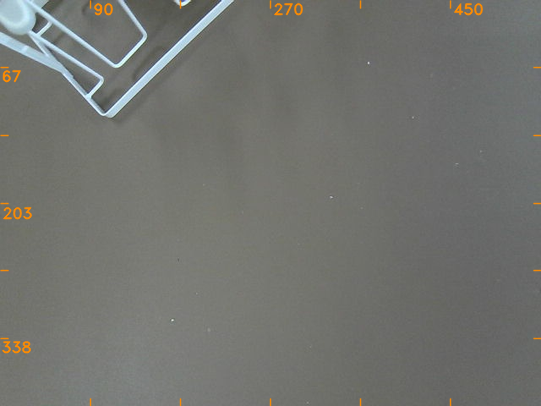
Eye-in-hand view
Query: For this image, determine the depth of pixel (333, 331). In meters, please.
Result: From where the picture was taken, pixel (333, 331) is about 0.385 metres away.
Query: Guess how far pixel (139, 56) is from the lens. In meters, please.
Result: The photo places pixel (139, 56) at a depth of 0.382 metres.
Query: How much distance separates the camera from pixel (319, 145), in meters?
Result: The depth of pixel (319, 145) is 0.377 metres.
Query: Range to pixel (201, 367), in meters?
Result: From the lens, pixel (201, 367) is about 0.395 metres away.
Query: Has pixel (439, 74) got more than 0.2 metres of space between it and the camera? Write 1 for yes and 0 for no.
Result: 1
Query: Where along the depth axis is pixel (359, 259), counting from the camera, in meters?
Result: In this image, the depth of pixel (359, 259) is roughly 0.380 metres.
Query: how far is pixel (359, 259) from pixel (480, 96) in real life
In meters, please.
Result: From pixel (480, 96) to pixel (359, 259) it is 0.190 metres.
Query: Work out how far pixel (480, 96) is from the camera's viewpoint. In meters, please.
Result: Pixel (480, 96) has a depth from the camera of 0.366 metres.
